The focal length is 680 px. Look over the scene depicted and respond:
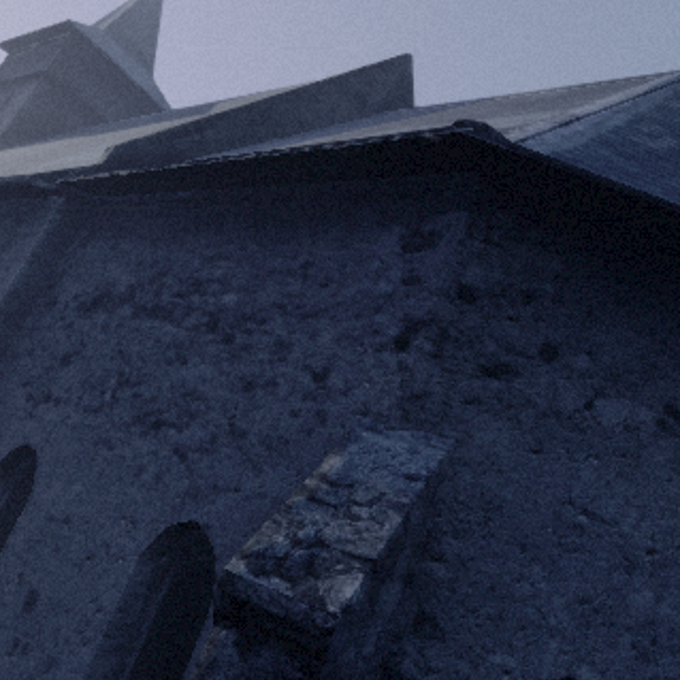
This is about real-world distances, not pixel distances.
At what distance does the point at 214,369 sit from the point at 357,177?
213cm

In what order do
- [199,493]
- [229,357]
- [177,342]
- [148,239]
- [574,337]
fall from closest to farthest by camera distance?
[574,337], [199,493], [229,357], [177,342], [148,239]

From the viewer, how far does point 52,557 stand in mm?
6369

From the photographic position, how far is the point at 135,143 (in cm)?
968

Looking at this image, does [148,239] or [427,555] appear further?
[148,239]

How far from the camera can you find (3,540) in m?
7.33

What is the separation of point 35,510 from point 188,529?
1969 millimetres

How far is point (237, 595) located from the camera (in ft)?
11.6

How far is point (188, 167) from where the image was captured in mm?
7000

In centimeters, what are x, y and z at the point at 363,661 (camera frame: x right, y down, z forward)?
(15, 181, 389)

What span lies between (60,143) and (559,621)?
1569 cm

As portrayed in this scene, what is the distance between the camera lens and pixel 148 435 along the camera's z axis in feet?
20.8

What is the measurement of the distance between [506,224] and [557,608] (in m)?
2.78

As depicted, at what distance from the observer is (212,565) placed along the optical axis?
5.46 m

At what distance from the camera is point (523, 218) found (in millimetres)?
5184

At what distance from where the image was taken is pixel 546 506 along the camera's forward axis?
15.0 feet

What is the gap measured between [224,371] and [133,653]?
7.47ft

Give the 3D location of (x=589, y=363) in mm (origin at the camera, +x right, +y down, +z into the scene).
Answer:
(1857, 170, 4851)

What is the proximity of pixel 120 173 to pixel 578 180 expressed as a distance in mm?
5301

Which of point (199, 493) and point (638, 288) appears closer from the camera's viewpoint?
point (638, 288)

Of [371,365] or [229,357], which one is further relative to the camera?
[229,357]

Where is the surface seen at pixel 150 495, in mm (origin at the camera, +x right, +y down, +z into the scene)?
(-1530, 1283, 5953)

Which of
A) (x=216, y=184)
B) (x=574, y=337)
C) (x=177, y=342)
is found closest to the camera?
(x=574, y=337)
